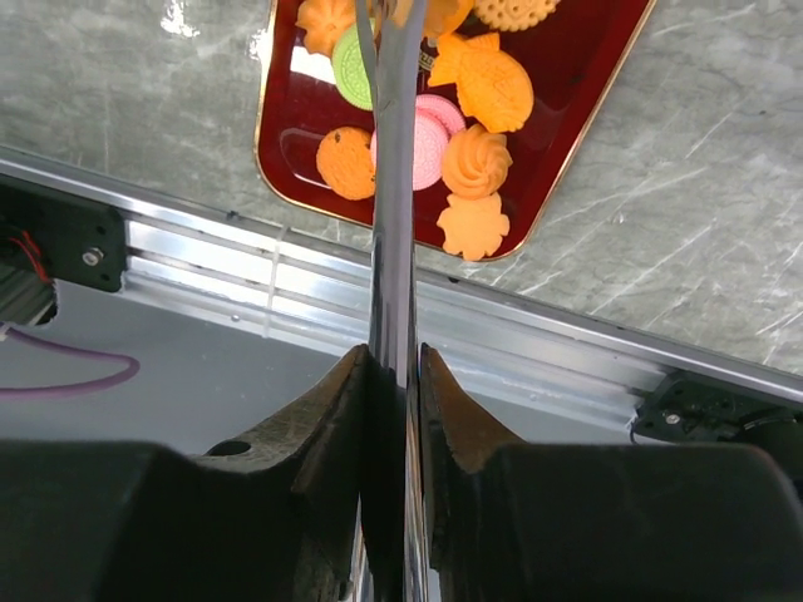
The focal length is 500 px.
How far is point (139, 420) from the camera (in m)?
0.452
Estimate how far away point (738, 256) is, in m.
0.312
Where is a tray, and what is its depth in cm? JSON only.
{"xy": [572, 55], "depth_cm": 24.9}
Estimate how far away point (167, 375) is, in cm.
41.5
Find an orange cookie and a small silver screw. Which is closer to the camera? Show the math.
Orange cookie: pixel (344, 162), depth ~ 28.6 cm
Small silver screw: pixel (93, 256), depth ~ 34.0 cm
Comparison: 28.6 < 34.0
Answer: orange cookie
